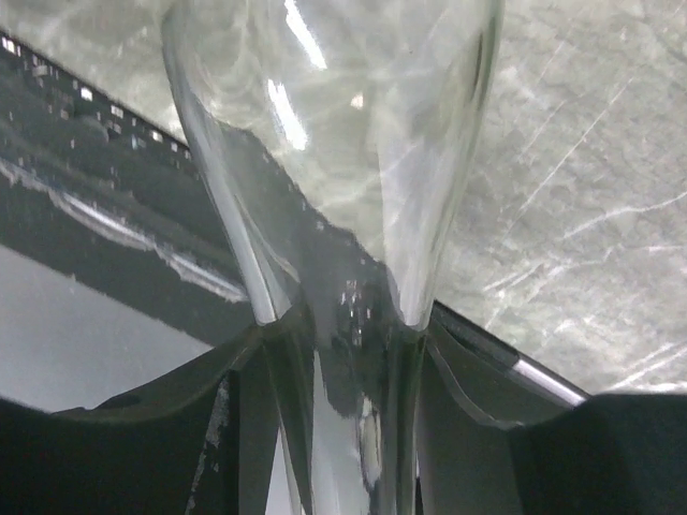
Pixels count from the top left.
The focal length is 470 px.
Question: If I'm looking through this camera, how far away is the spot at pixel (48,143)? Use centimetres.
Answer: about 25.9 centimetres

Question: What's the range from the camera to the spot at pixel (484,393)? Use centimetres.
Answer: about 7.7 centimetres

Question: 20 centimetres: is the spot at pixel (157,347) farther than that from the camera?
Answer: yes

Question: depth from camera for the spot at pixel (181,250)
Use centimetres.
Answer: about 29.0 centimetres

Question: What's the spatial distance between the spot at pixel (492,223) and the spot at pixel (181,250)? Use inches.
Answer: about 7.5 inches

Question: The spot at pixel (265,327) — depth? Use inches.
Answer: about 4.9 inches

